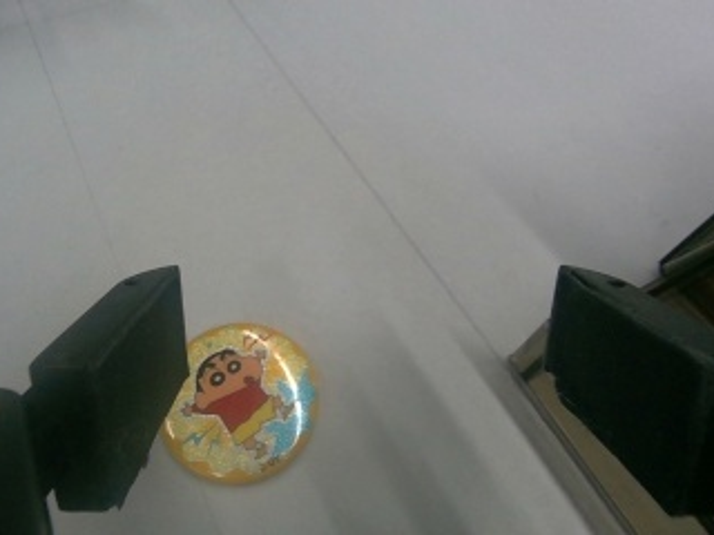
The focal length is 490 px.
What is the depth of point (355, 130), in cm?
19.5
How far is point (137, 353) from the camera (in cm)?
7.6
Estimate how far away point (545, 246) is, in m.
0.168
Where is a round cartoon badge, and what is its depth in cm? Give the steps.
Pixel: (242, 413)
Endpoints: (222, 480), (268, 328)
Apparent size = sqrt((268 - 222)**2 + (480 - 328)**2) = 159 px
True size ~ 4.2 cm
Depth = focal length * true size / apparent size = 490 * 4.2 / 159 = 12.9 cm
